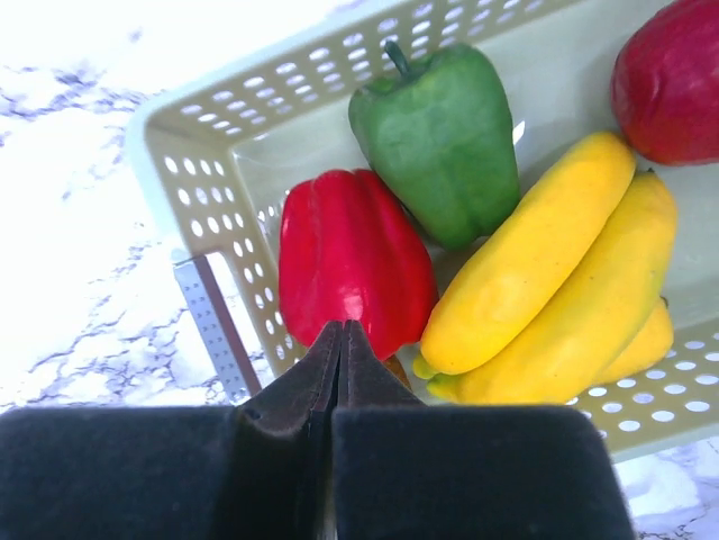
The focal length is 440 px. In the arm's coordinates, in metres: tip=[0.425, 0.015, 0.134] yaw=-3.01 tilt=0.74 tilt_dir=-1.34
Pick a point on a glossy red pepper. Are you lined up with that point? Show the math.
Glossy red pepper: at (355, 261)
Going straight down, the gripper lands at: (354, 308)
Gap right in the image ≈ 0.000 m
Gap up in the image ≈ 0.019 m
Image right, in the arm's axes = (cos(yaw), sin(yaw)) = (cos(-3.01), sin(-3.01)) = (-0.991, -0.131)
Image up, in the arm's axes = (-sin(yaw), cos(yaw)) = (0.131, -0.991)
Move = gap right * image right + gap up * image up = 0.000 * (-0.991, -0.131) + 0.019 * (0.131, -0.991) = (0.002, -0.019) m
Goal = tip + move = (0.425, 0.015) + (0.002, -0.019) = (0.427, -0.004) m
Length of the move = sqrt(0.002^2 + (-0.019)^2) = 0.019 m
Lined up (within 0.02 m)? 0.019 < 0.02, so yes
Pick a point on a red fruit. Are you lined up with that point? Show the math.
Red fruit: at (665, 79)
Going straight down, the gripper lands at: (354, 308)
Gap right in the image ≈ 0.124 m
Gap up in the image ≈ 0.093 m
Image right, in the arm's axes = (cos(yaw), sin(yaw)) = (cos(-3.01), sin(-3.01)) = (-0.991, -0.131)
Image up, in the arm's axes = (-sin(yaw), cos(yaw)) = (0.131, -0.991)
Move = gap right * image right + gap up * image up = 0.124 * (-0.991, -0.131) + 0.093 * (0.131, -0.991) = (-0.111, -0.108) m
Goal = tip + move = (0.425, 0.015) + (-0.111, -0.108) = (0.314, -0.093) m
Length of the move = sqrt((-0.111)^2 + (-0.108)^2) = 0.155 m
Lined up (within 0.02 m)? 0.155 >= 0.02, so no
